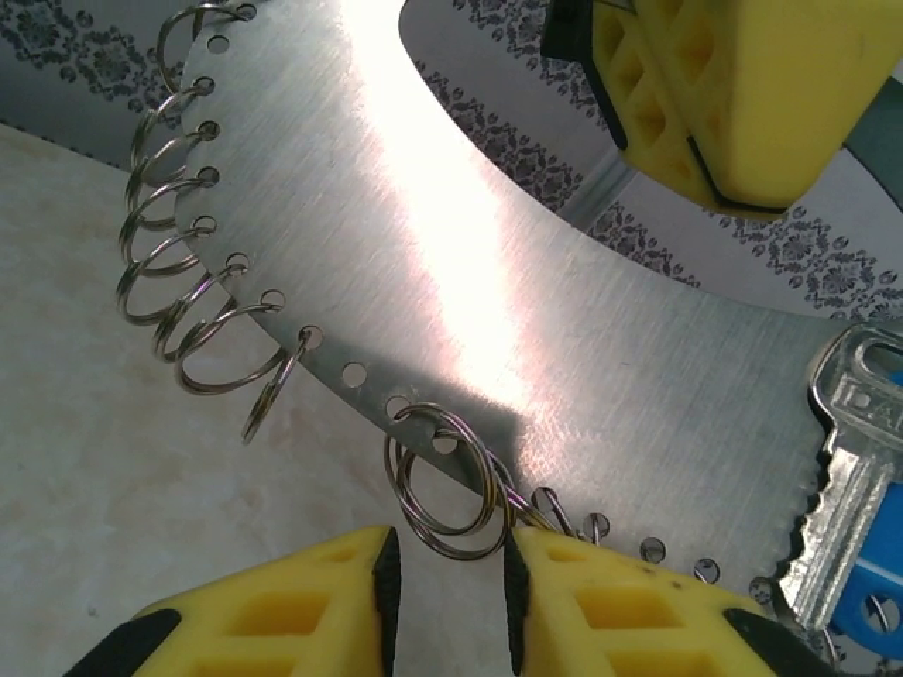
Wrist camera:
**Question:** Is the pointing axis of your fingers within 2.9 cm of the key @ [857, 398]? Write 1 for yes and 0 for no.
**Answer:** 0

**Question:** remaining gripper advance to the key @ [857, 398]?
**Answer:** 1.1 cm

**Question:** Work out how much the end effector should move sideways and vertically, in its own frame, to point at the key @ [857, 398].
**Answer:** right: 6.8 cm / up: 2.4 cm

